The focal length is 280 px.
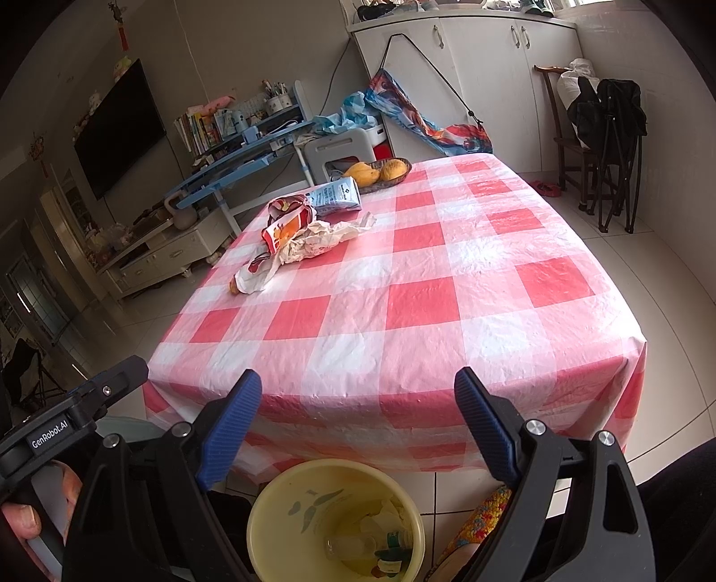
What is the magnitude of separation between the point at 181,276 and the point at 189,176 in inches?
28.28

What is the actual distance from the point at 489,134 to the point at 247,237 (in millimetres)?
1203

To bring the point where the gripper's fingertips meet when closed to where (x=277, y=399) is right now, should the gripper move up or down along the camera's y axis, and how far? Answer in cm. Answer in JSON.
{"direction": "down", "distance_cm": 3.4}

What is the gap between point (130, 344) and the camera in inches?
50.33

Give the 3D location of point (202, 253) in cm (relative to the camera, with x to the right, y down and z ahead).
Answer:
(-94.3, -28.6, 146.2)

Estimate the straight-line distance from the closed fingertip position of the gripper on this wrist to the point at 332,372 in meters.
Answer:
0.06

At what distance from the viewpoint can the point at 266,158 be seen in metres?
0.96

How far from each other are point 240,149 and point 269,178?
556 mm

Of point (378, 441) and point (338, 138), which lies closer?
point (378, 441)

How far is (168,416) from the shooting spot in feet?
0.94

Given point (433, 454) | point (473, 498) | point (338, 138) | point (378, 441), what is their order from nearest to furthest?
point (378, 441) → point (433, 454) → point (473, 498) → point (338, 138)

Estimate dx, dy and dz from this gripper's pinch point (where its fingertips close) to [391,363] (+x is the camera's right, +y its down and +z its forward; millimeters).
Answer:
(21, 4, 46)

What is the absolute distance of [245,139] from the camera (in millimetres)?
1022

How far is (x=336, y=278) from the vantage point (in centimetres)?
27.4

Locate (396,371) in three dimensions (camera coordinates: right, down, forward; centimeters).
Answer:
(2.4, 4.5, 16.8)

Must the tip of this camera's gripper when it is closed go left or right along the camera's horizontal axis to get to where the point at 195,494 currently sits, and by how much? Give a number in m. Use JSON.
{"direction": "left", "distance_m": 0.040}

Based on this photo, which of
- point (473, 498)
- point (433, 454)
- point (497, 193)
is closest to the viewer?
point (433, 454)

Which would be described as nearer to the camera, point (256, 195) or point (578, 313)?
point (578, 313)

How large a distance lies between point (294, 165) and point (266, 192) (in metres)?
0.25

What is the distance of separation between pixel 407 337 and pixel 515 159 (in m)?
1.38

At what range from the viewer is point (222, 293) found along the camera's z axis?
32.8 centimetres

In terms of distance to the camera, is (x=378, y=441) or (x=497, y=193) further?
(x=497, y=193)

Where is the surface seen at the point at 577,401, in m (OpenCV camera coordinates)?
(0.159, 0.073, 0.142)

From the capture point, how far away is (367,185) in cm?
44.4

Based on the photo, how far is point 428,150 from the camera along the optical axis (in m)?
1.12

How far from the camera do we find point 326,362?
0.19m

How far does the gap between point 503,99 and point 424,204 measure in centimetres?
113.0
